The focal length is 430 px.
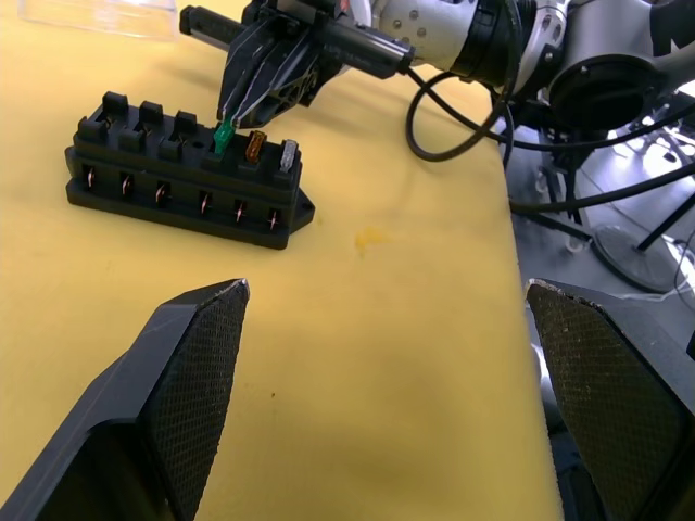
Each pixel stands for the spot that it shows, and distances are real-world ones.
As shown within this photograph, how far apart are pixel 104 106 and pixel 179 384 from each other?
6.34 inches

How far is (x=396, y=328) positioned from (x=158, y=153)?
126mm

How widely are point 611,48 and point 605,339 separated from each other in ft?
0.843

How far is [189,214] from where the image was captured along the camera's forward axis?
0.189 meters

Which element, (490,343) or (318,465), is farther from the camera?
(490,343)

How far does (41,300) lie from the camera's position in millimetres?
150

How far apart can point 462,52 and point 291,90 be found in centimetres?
14.8

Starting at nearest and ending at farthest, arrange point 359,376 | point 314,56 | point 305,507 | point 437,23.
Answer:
point 305,507 < point 359,376 < point 314,56 < point 437,23

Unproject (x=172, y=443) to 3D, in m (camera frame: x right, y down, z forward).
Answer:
(-0.026, 0.028, 0.064)

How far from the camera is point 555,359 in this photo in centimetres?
9.2

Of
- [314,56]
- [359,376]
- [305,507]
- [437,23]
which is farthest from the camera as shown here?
[437,23]

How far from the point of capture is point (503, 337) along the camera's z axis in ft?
0.662

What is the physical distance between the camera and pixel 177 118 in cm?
18.5

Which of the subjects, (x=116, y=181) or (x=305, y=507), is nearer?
(x=305, y=507)

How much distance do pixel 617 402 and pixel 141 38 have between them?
35.0 centimetres

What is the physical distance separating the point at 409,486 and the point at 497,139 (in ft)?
0.955

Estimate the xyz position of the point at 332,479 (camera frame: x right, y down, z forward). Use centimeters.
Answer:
(-0.4, 7.0, 13.5)

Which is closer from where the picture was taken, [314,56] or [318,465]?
[318,465]

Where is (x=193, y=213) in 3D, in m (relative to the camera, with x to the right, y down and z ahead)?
(-0.068, -0.020, 0.189)

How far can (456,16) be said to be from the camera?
0.278 metres

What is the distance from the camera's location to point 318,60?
22.7cm

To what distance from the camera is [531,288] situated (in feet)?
0.342

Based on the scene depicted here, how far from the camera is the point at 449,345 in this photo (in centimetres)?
18.9
